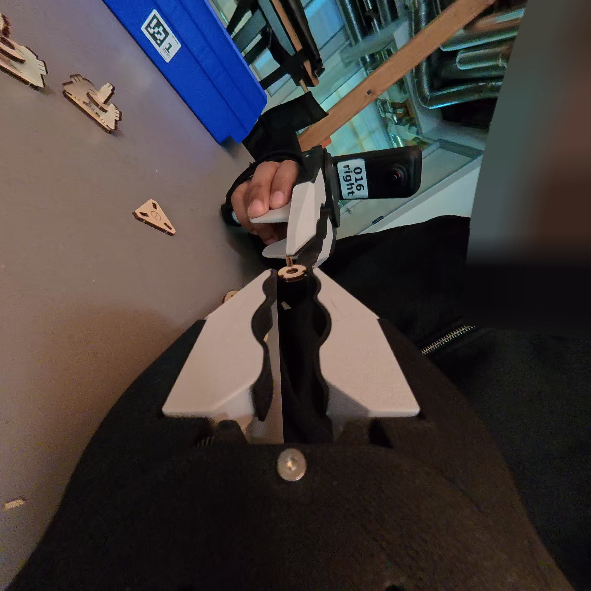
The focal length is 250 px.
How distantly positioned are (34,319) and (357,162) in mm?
266

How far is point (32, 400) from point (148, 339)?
4.9 cm

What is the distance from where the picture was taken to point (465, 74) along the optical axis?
103.71 inches

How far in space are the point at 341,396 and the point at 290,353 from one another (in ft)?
0.65

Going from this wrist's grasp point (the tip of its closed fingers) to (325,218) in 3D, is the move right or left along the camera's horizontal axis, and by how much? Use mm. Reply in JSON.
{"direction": "right", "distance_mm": 27}

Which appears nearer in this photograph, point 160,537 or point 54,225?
point 160,537

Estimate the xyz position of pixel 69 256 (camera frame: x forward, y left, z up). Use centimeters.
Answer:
(11.6, 10.5, 1.8)

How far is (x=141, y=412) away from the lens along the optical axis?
0.06 metres

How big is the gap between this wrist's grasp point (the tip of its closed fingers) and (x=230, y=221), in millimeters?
158

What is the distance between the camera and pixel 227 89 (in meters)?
0.36

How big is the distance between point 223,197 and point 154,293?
8.18 inches

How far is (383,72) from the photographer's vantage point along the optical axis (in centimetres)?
227.9

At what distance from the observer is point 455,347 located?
0.23 m

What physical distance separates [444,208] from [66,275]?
3416 mm

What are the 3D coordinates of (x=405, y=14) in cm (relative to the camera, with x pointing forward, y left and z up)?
(313.4, -139.1, 355.8)

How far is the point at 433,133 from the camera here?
3.62 meters

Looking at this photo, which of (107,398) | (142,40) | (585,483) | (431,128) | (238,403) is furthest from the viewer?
(431,128)

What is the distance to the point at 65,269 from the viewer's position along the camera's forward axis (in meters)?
0.11

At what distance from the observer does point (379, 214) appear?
137.85 inches

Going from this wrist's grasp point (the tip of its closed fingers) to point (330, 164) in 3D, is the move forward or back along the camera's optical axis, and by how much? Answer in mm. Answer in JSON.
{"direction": "forward", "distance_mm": 90}

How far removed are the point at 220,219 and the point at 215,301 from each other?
0.401ft

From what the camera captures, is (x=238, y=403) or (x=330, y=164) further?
(x=330, y=164)

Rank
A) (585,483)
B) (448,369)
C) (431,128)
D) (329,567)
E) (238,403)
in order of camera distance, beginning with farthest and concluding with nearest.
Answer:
(431,128) → (448,369) → (585,483) → (238,403) → (329,567)

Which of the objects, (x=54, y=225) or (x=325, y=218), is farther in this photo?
(x=325, y=218)

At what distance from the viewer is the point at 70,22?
0.22 metres

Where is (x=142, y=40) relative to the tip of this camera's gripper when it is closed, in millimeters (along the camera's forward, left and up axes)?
(177, 204, 325)

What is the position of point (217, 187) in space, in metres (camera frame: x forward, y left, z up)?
(0.315, 0.099, 0.137)
